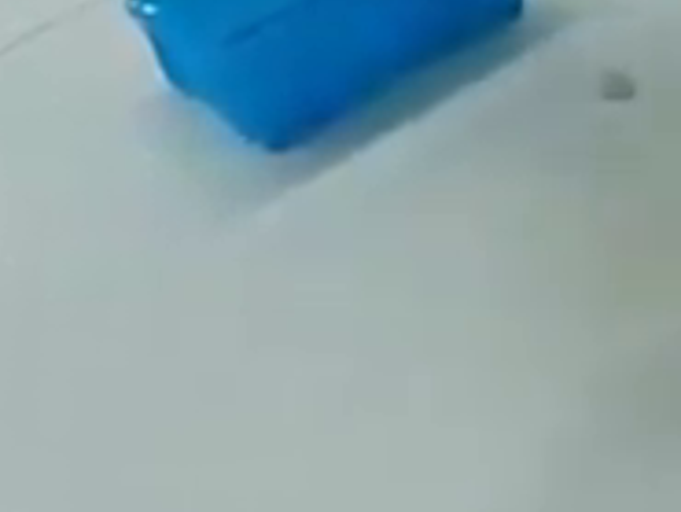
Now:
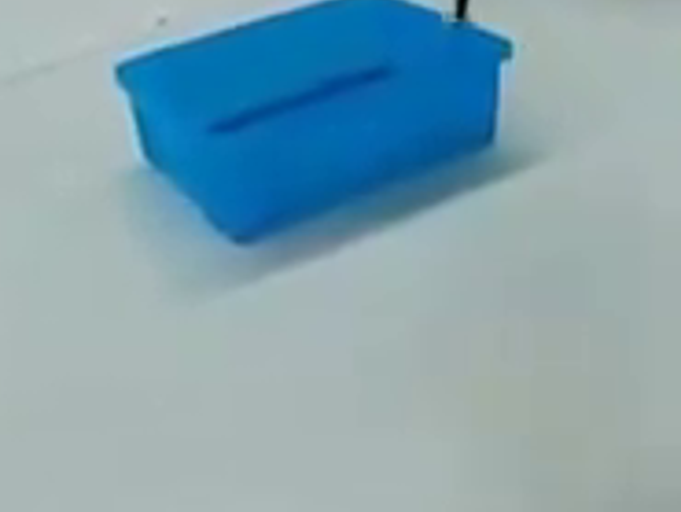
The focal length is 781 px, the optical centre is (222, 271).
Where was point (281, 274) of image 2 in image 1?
[321, 175]
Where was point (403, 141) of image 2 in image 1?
[426, 22]
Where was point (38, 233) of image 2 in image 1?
[75, 176]
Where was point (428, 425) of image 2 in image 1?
[488, 306]
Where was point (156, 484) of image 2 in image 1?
[216, 406]
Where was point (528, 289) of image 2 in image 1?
[576, 152]
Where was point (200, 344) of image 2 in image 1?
[247, 257]
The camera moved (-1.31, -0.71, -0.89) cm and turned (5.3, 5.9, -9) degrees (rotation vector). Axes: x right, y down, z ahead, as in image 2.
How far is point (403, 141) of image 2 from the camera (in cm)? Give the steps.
Same point in image 1: (426, 22)
Lens distortion: too large to triangulate
Depth ≈ 34.9 cm
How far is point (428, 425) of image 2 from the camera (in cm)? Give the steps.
Same point in image 1: (488, 306)
Lens distortion: too large to triangulate
Depth ≈ 24.4 cm
